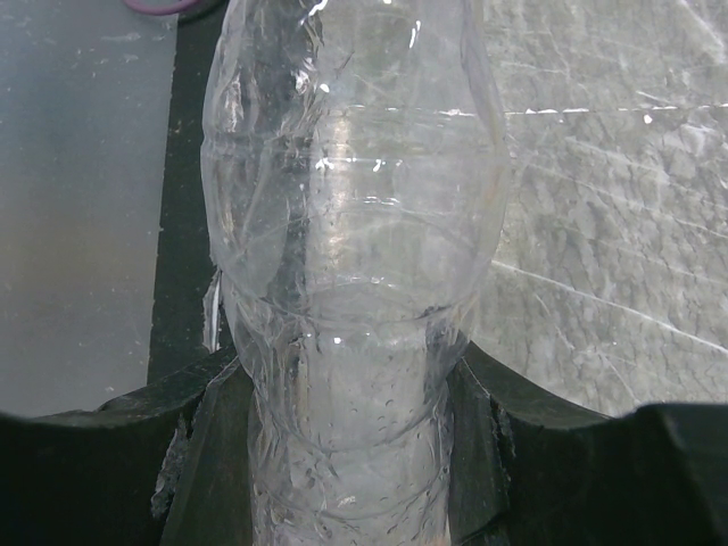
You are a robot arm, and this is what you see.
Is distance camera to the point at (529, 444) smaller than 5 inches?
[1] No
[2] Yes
2
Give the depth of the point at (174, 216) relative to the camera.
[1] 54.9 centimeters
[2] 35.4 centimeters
2
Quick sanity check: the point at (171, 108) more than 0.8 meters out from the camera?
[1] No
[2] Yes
1
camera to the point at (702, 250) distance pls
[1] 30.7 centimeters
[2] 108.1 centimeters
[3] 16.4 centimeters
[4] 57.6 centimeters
1
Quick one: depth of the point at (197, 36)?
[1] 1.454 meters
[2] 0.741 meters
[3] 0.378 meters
3
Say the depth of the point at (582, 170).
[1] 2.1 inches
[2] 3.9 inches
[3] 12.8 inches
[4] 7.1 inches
3
